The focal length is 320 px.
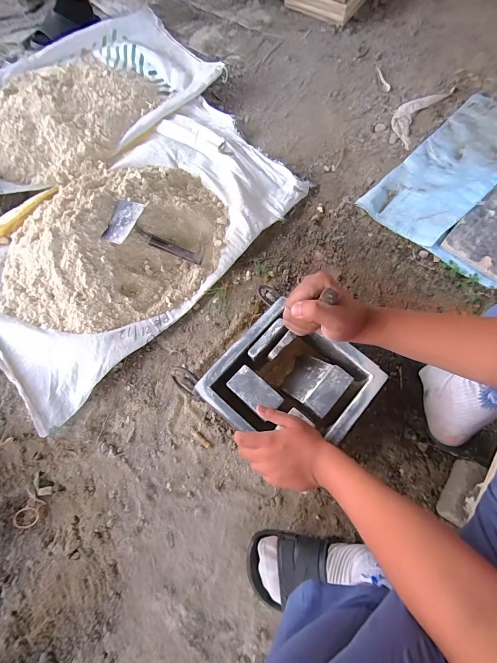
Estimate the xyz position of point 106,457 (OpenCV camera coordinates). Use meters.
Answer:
(-0.280, 0.248, 0.634)

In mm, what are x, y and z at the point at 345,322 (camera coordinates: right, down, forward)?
(109, -10, 363)

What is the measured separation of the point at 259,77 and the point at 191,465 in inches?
45.32

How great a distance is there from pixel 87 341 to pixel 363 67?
1196 millimetres

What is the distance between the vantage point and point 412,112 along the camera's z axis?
0.964 metres

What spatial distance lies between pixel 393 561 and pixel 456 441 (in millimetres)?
367

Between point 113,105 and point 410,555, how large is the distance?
1156 millimetres

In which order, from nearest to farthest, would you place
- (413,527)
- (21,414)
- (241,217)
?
1. (413,527)
2. (21,414)
3. (241,217)

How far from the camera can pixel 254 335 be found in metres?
0.590

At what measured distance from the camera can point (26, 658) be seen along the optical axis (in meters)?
0.522

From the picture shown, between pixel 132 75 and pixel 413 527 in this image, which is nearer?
pixel 413 527

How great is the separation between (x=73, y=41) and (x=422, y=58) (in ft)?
3.739

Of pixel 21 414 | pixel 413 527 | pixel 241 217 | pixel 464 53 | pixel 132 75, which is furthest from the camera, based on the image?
pixel 464 53

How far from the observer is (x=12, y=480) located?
61.6cm

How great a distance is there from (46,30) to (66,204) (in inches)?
29.87

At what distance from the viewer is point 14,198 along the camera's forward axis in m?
0.837

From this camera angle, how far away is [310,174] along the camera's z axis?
898mm

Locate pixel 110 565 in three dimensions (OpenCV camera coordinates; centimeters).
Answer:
(-24.5, 41.6, 56.9)

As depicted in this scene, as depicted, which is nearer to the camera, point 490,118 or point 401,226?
point 401,226

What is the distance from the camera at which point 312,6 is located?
110.6cm

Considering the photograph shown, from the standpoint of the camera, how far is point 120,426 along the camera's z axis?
0.656m

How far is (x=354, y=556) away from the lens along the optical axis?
1.611ft

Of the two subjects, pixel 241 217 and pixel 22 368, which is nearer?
pixel 22 368
